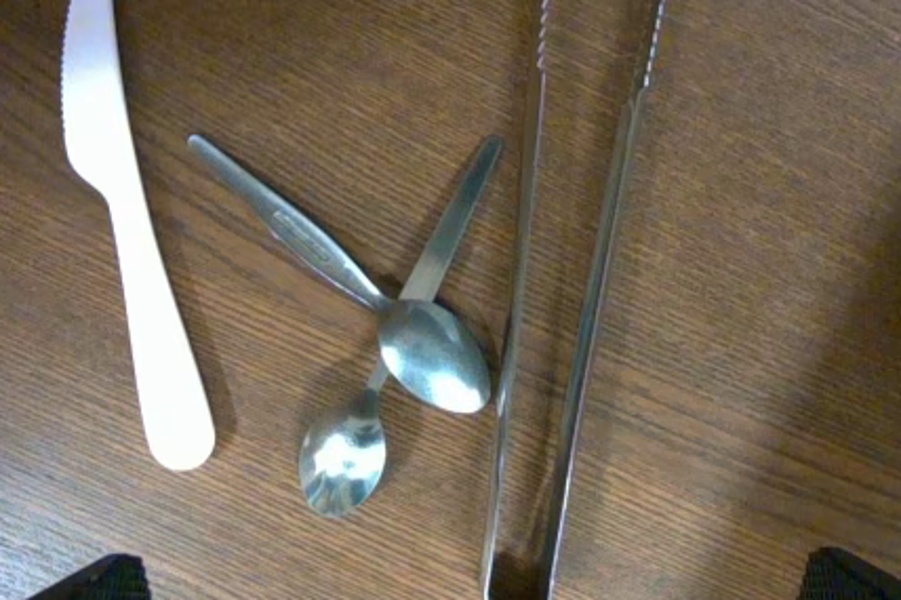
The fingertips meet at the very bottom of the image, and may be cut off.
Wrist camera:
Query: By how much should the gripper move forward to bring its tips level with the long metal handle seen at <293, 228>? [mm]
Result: The long metal handle seen at <293, 228> is 153 mm ahead.
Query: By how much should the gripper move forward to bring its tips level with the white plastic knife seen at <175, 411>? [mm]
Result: The white plastic knife seen at <175, 411> is 121 mm ahead.
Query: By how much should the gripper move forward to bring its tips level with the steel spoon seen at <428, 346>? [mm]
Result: The steel spoon seen at <428, 346> is 128 mm ahead.
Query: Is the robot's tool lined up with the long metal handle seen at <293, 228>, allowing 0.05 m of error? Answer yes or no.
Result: no
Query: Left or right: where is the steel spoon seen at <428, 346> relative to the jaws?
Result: Hmm, left.
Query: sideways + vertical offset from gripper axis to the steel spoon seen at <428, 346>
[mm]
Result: To center the steel spoon seen at <428, 346> on the tool axis, the gripper moves 16 mm to the left and 25 mm down.
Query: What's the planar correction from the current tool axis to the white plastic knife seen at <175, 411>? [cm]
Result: To line the gripper up with the white plastic knife seen at <175, 411> in its own frame, it should move 10 cm to the left and 5 cm down.
